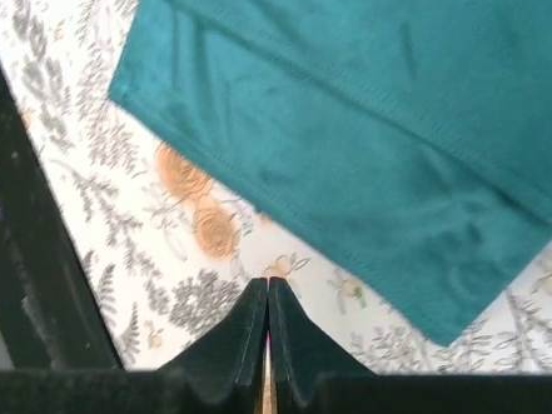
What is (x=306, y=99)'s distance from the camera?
0.23 m

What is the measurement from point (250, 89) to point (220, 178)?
4.9 cm

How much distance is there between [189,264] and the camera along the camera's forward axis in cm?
28.4

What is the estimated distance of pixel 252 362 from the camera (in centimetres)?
8.3

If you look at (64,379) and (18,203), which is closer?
(64,379)

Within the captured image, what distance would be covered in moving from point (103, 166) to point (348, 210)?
16.3cm

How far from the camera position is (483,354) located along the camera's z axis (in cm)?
21.1

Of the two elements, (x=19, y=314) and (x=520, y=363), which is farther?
(x=19, y=314)

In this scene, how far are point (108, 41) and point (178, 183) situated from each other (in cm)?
9.3

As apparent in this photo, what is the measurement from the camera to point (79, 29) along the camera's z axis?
29.6cm

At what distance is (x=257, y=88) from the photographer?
0.24 metres

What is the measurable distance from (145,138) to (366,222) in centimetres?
13.9

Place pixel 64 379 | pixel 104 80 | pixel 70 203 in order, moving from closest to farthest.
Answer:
pixel 64 379, pixel 104 80, pixel 70 203

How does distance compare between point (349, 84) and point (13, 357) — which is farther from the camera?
point (13, 357)

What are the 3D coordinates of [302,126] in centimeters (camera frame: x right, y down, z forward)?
(1.2, -3.7, 23.2)

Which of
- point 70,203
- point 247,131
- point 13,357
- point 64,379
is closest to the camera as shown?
point 64,379

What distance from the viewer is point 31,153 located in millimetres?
338

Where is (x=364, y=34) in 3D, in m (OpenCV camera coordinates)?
(0.038, -0.074, 0.212)

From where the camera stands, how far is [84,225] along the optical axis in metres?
0.32

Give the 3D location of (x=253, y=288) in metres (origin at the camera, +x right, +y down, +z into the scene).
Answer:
(-0.006, 0.022, 0.130)

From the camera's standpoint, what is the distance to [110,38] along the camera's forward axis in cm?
28.5

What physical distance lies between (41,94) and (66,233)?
93mm
